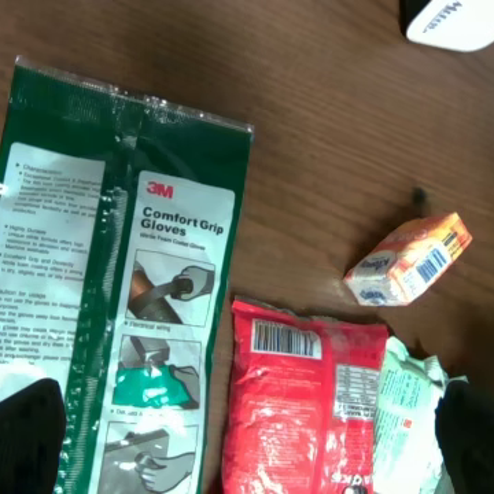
claw alignment to the red snack bag near (297, 450): Right 0.029 metres; down 0.146 metres
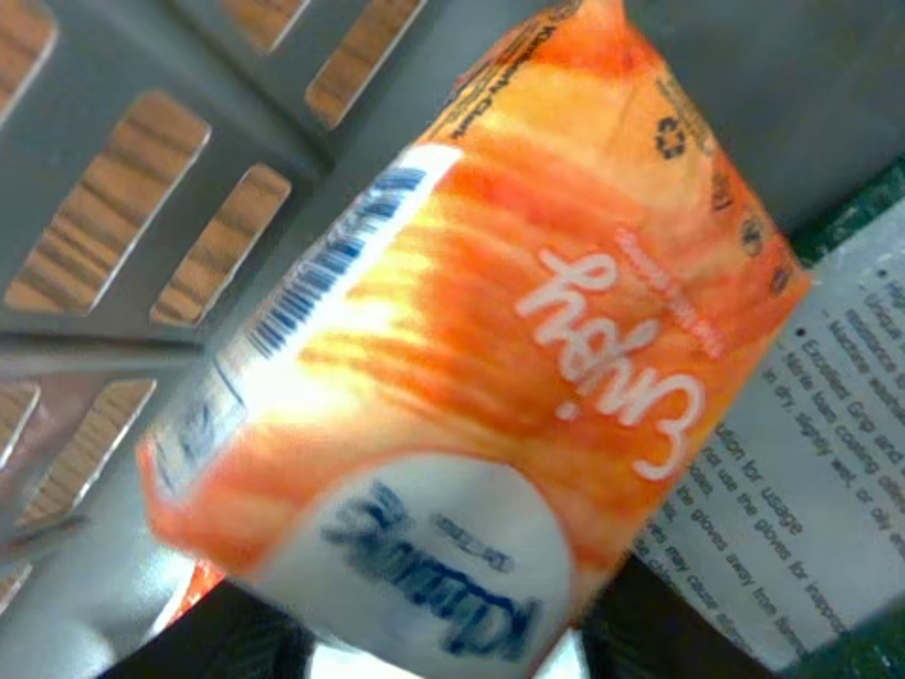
claw alignment to the orange packet near (415, 461): Left 0.001 metres; up 0.034 metres
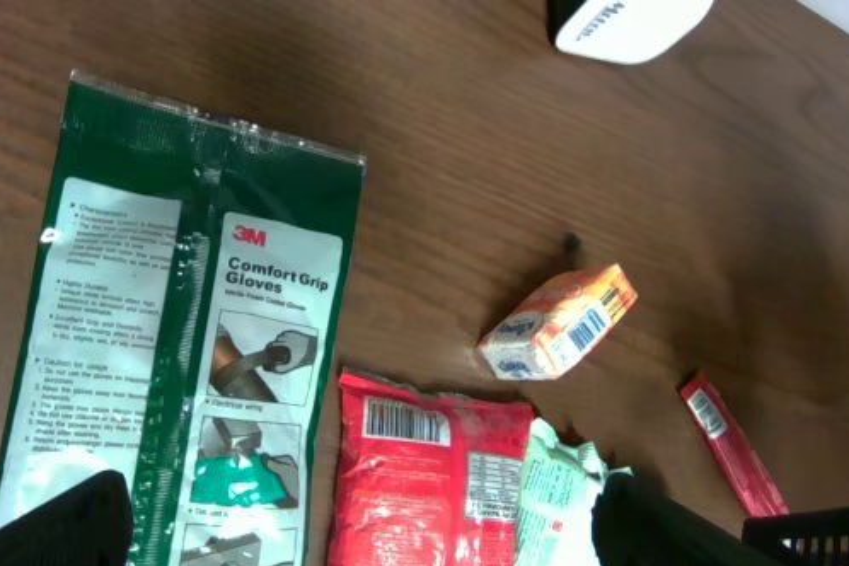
claw alignment to the red snack bag near (420, 554): Right 0.029 metres; down 0.144 metres
